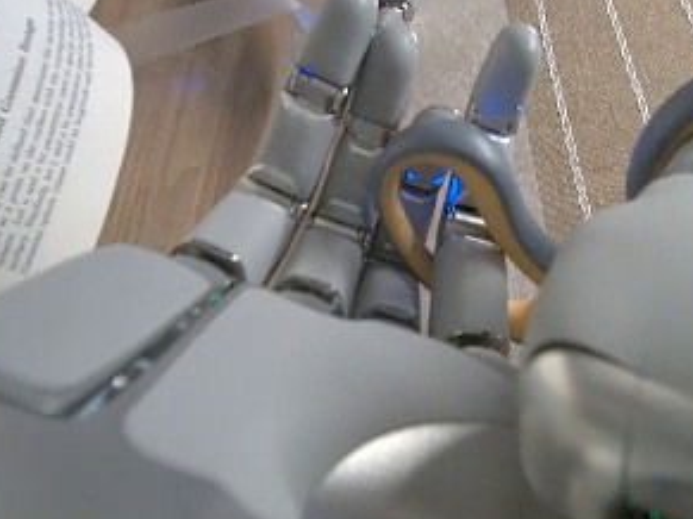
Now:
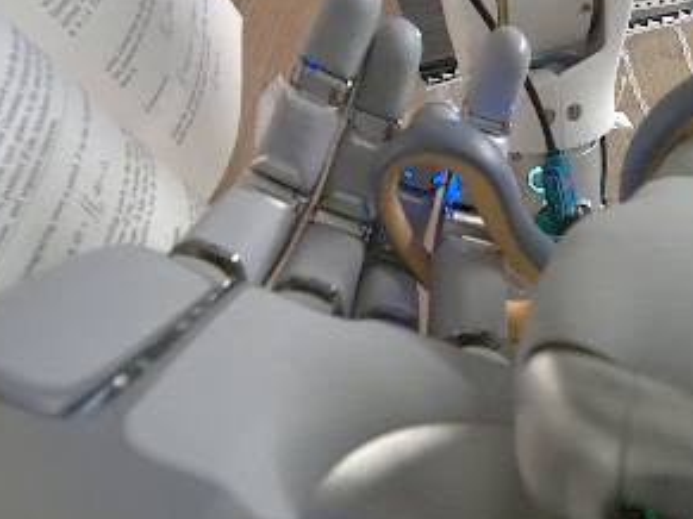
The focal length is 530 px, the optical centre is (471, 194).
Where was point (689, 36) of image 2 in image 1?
out of view
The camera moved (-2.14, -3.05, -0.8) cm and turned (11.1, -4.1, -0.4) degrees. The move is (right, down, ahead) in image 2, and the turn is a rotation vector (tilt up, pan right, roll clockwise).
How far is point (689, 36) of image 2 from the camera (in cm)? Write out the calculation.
Same point in image 1: out of view, so can't triangulate
Depth by eye ≈ 103.0 cm
